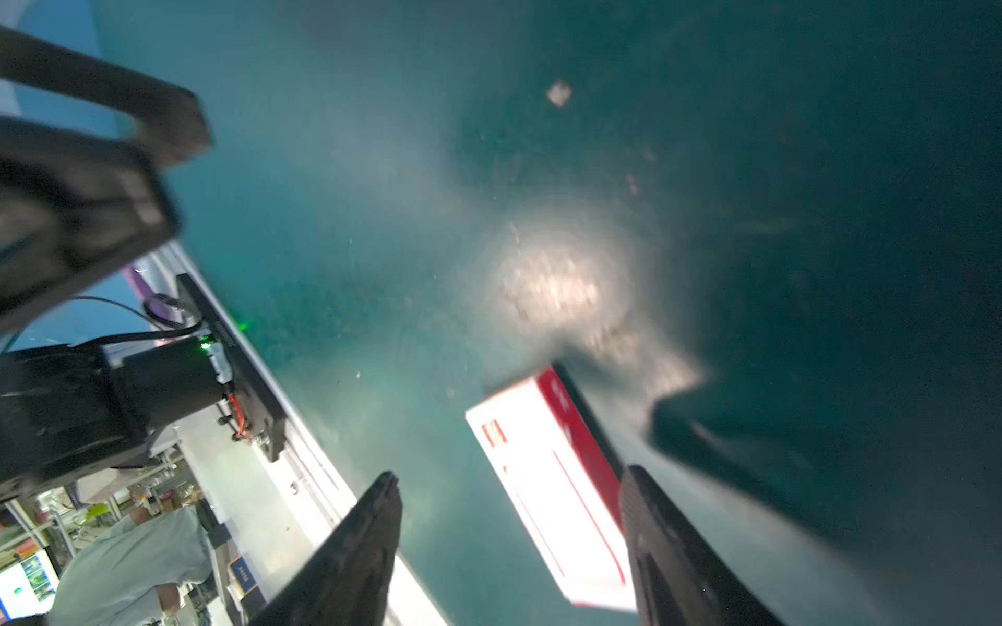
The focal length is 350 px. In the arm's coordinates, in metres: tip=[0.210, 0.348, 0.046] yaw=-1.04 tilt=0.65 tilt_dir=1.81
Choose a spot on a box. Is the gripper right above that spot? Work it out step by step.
Box: at (541, 460)
Spot straight below the gripper: (543, 436)
Gap right in the image: about -0.001 m
Gap up in the image: about -0.009 m
Image right, in the arm's axes = (cos(yaw), sin(yaw)) = (cos(-1.04), sin(-1.04)) = (0.506, -0.862)
Image up, in the arm's axes = (-sin(yaw), cos(yaw)) = (0.862, 0.506)
Move = gap right * image right + gap up * image up = -0.001 * (0.506, -0.862) + (-0.009) * (0.862, 0.506) = (-0.008, -0.004) m
Goal = tip + move = (0.210, 0.348) + (-0.008, -0.004) = (0.202, 0.344) m
Distance to move = sqrt((-0.008)^2 + (-0.004)^2) = 0.009 m
Lined up (within 0.02 m)? 0.009 < 0.02, so yes
